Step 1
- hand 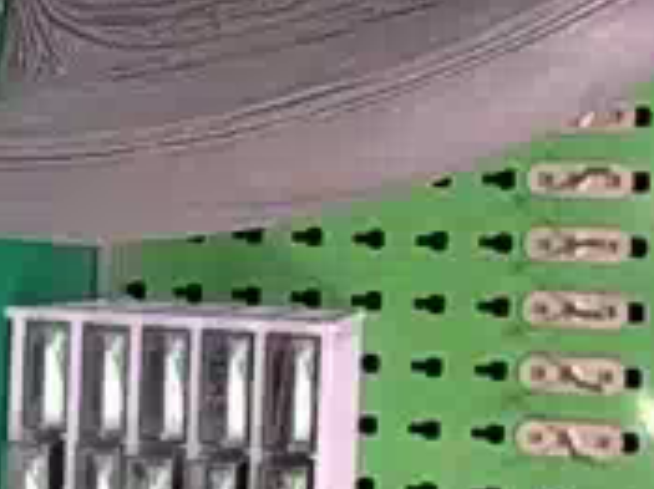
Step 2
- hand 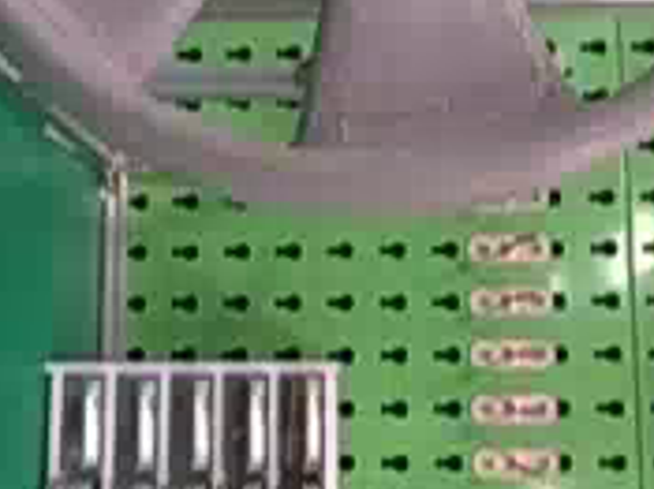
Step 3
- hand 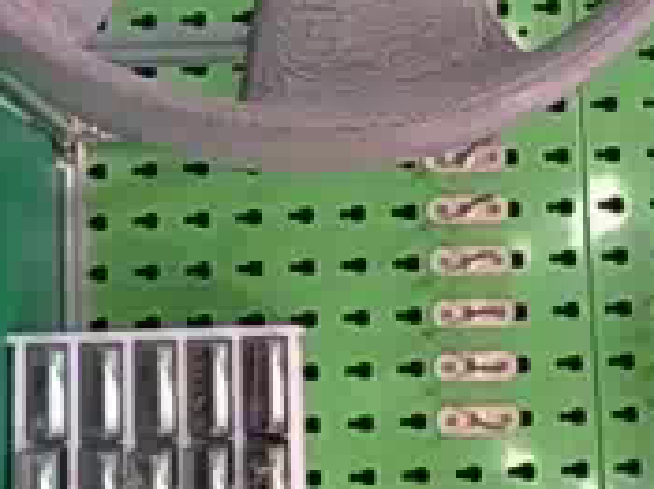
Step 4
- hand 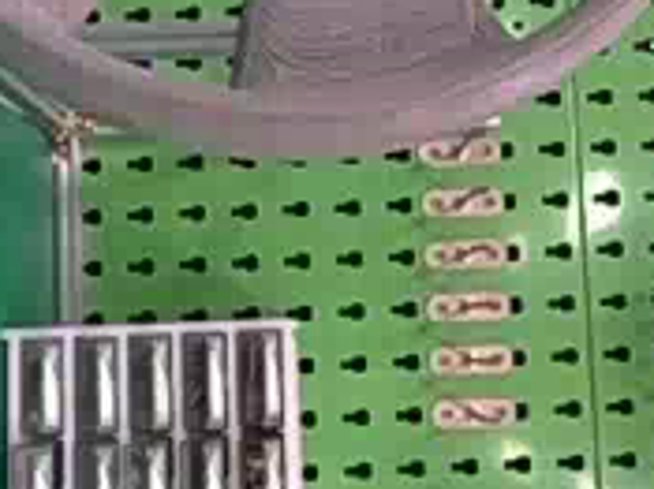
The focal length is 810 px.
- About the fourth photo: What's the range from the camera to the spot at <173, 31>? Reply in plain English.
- The distance from the camera to the spot at <173, 31> is 551 mm.
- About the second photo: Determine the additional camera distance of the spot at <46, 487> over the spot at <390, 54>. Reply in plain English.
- Measured from the camera, the spot at <46, 487> sits behind the spot at <390, 54> by 359 mm.
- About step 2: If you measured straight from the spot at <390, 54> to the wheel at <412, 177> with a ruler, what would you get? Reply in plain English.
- The straight-line distance between the spot at <390, 54> and the wheel at <412, 177> is 48 mm.
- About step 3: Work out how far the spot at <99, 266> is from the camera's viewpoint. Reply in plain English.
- The spot at <99, 266> sits 779 mm from the camera.
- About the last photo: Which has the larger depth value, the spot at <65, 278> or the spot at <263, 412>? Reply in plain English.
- Looking at the spot at <65, 278> and the spot at <263, 412>, the one further back is the spot at <65, 278>.
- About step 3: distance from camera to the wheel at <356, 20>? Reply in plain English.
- The camera's distance to the wheel at <356, 20> comes out to 249 mm.
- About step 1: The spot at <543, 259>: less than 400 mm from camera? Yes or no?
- No.
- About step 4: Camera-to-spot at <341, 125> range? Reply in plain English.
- The distance from the camera to the spot at <341, 125> is 222 mm.
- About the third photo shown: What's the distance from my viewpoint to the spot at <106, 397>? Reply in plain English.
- In camera coordinates, the spot at <106, 397> has a depth of 608 mm.
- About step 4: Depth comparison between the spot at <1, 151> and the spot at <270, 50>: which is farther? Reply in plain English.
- As for the spot at <1, 151> and the spot at <270, 50>, the farther away is the spot at <1, 151>.
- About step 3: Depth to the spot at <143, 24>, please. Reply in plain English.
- The spot at <143, 24> lies at roughly 813 mm from the camera.
